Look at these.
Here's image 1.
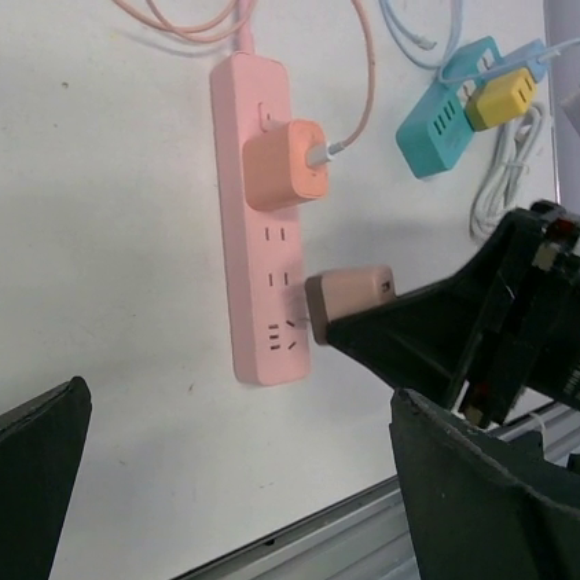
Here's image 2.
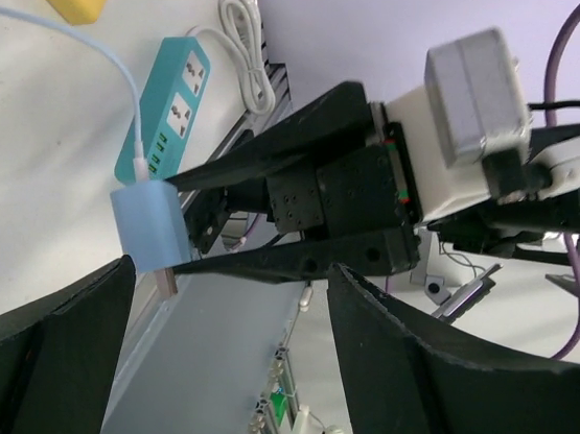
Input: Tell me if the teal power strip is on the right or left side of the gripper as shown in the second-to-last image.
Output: right
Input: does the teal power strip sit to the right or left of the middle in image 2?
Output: left
